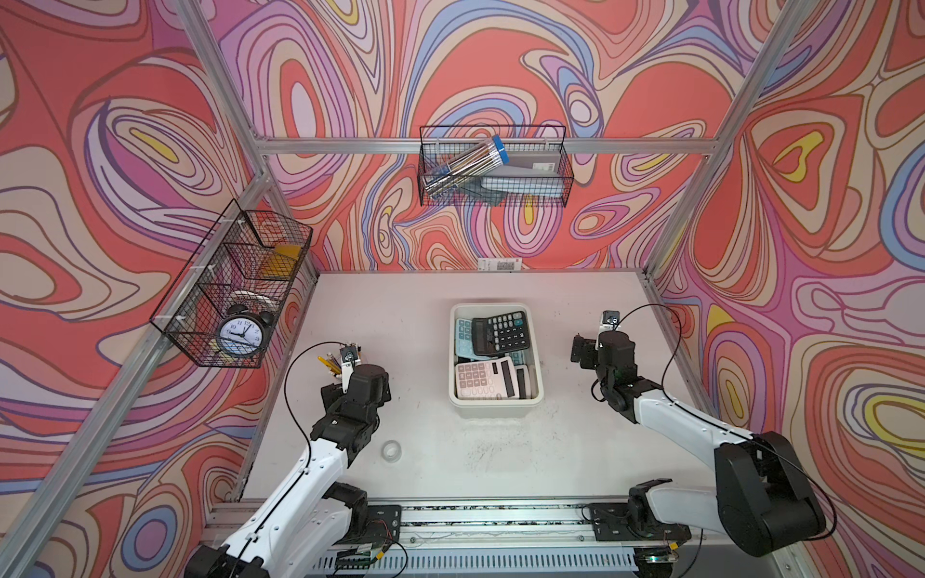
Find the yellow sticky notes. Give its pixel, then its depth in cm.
(281, 263), 79.9 cm
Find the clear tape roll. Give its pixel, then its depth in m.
(390, 450), 0.849 m
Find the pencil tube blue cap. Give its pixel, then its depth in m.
(491, 153), 0.791 m
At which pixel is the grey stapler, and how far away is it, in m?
(533, 180), 0.898 m
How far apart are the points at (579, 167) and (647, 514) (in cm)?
84.2
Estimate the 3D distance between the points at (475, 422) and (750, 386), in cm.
65.8
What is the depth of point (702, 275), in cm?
99.4
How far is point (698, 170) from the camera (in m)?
0.97
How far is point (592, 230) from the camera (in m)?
1.16
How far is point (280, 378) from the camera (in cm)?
101.6
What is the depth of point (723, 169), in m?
0.92
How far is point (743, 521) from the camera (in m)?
0.42
